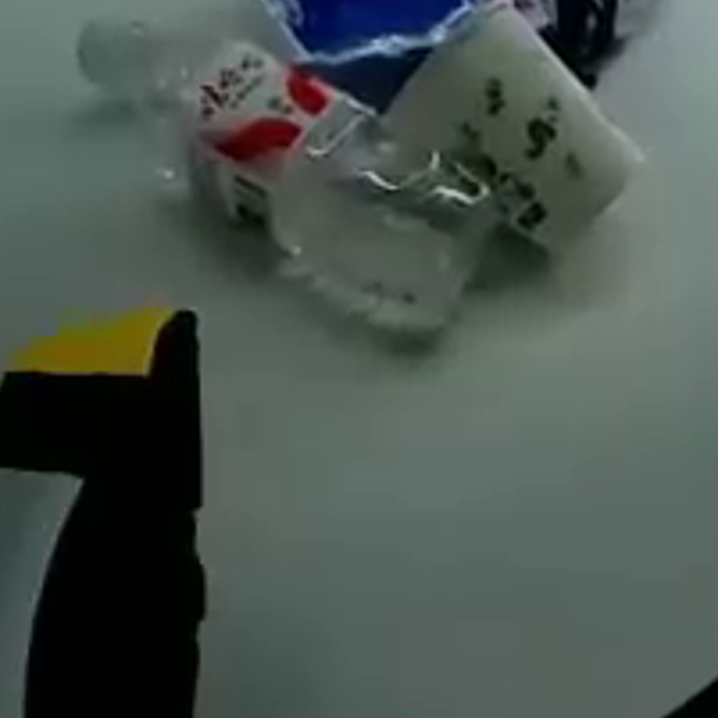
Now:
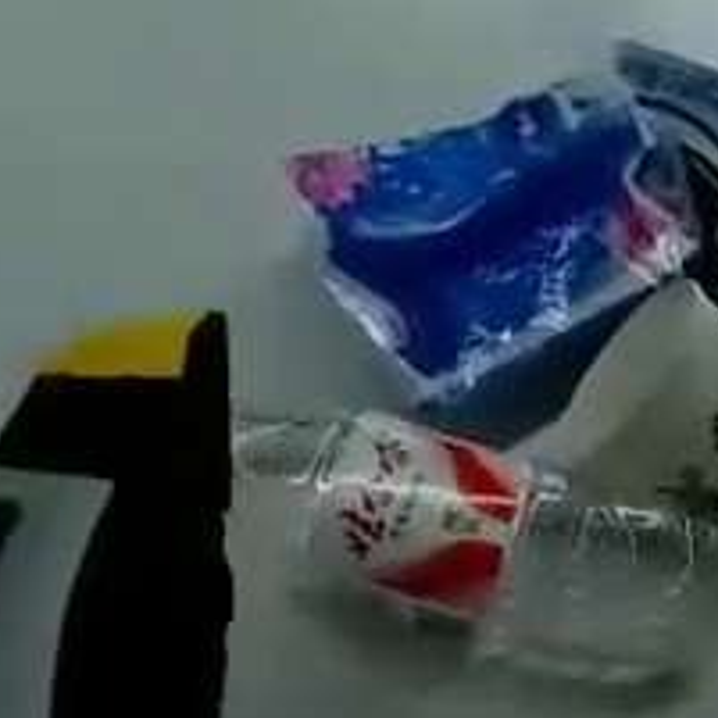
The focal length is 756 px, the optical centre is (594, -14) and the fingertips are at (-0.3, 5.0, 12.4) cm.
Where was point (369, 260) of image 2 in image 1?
out of view
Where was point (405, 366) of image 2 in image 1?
[292, 37]
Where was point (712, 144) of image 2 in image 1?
out of view
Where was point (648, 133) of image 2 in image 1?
out of view
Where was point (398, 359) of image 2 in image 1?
[288, 30]
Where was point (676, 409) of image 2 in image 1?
[464, 75]
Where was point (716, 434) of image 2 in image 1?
[490, 98]
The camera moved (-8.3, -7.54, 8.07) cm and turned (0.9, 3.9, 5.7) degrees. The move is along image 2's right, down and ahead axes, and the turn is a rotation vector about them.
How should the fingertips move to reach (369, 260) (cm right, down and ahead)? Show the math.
Same point in image 1: out of view, so can't triangulate
Estimated depth: about 21.7 cm
Right of the camera: about -7.0 cm
Down from the camera: about 8.5 cm
From the fingertips = (right, down, depth) - fingertips = (-7.0, 8.5, 21.7) - (-0.3, 5.0, 12.4) = (-6.7, 3.5, 9.3) cm
Between the fingers? no
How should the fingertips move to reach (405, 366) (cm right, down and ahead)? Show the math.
Same point in image 1: (292, 37)
Lens distortion: too large to triangulate
Estimated depth: about 20.2 cm
Right of the camera: about -5.7 cm
Down from the camera: about 11.4 cm
From the fingertips = (right, down, depth) - fingertips = (-5.7, 11.4, 20.2) - (-0.3, 5.0, 12.4) = (-5.4, 6.4, 7.8) cm
Between the fingers? no
